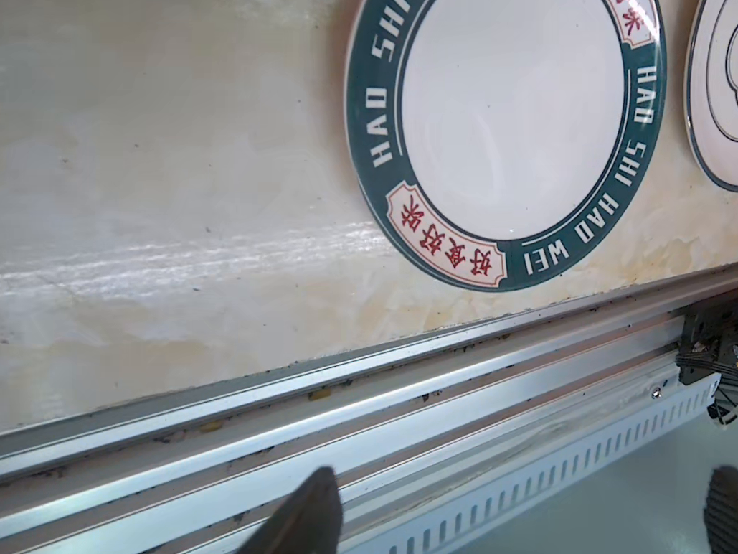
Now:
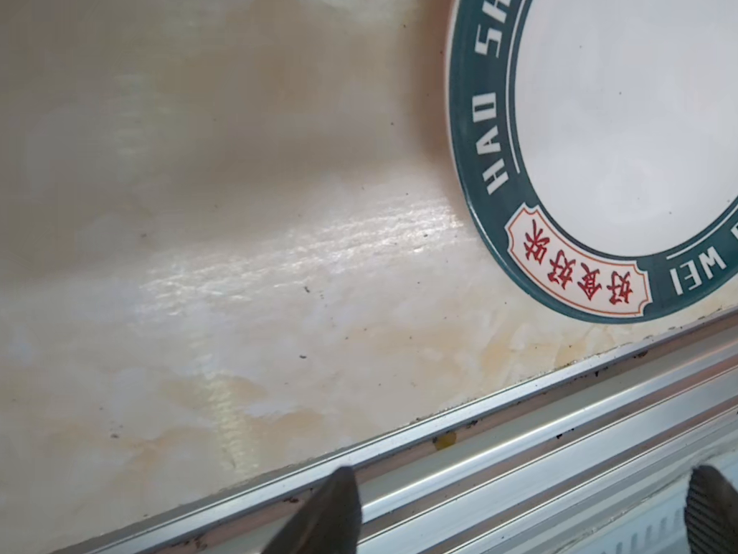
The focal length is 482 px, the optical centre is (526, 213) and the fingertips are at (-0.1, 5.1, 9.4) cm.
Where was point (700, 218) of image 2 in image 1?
[550, 216]
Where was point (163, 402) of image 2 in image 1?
[57, 314]
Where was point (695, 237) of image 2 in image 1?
[545, 231]
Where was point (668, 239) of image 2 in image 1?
[523, 229]
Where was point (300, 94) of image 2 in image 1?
[223, 66]
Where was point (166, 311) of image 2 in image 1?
[73, 231]
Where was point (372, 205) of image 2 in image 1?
[275, 165]
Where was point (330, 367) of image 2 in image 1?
[221, 303]
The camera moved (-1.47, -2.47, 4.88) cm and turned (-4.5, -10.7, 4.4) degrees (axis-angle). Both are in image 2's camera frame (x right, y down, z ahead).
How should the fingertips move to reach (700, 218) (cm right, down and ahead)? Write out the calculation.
Same point in image 1: (550, 216)
Lens distortion: small
Without the rotation = (550, 216) rotated by (4.5, 10.7, -4.4) degrees = (641, 172)
Shift in x = 641 - 700 = -59 px
Pixels from centre = 641 - 526 = 115 px
Depth = (focal length * move right - pixels from centre * move ahead) / shift = (482 * (-1.47) - 115 * 4.88) / (-59) = (-708.54 - 561.2) / (-59) = -1269.74 / (-59) = 21.5 cm
Right of the camera = (x - centre x) * depth / focal length = (700 - 526) * 21.5 / 482 = 7.8 cm
Down from the camera = (y - centre y) * depth / focal length = (218 - 213) * 21.5 / 482 = 0.2 cm
Offset = (right, down, depth) - fingertips = (7.8, 0.2, 21.5) - (-0.1, 5.1, 9.4) = (7.9, -4.9, 12.1) cm
Between the fingers? no
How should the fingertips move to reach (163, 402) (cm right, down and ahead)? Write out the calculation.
Same point in image 1: (57, 314)
Lens distortion: small
Without the rotation = (57, 314) rotated by (4.5, 10.7, -4.4) degrees = (218, 291)
Shift in y = 291 - 402 = -111 px
Pixels from centre = 291 - 213 = 78 px
Depth = (focal length * move down - pixels from centre * move ahead) / shift = (482 * (-2.47) - 78 * 4.88) / (-111) = (-1190.54 - 380.64) / (-111) = -1571.18 / (-111) = 14.2 cm
Right of the camera ~ -10.7 cm
Down from the camera ~ 5.2 cm
Offset = (right, down, depth) - fingertips = (-10.7, 5.2, 14.2) - (-0.1, 5.1, 9.4) = (-10.6, 0.1, 4.8) cm
Between the fingers? no
